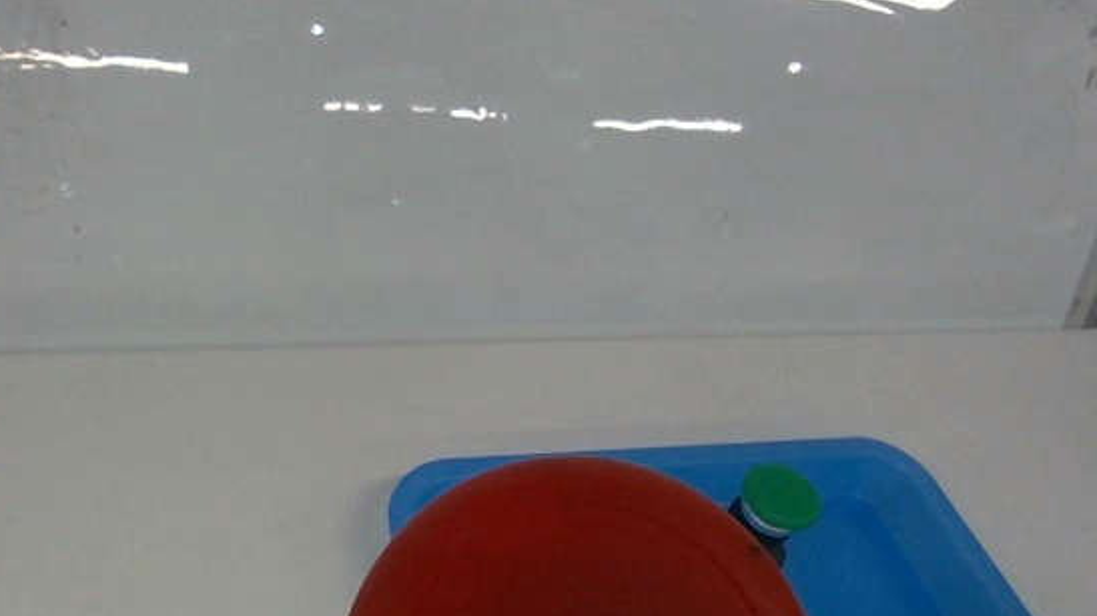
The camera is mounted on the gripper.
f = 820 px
How wide is the green button @ (779, 490) where the fingers would close on it?
roughly 37 millimetres
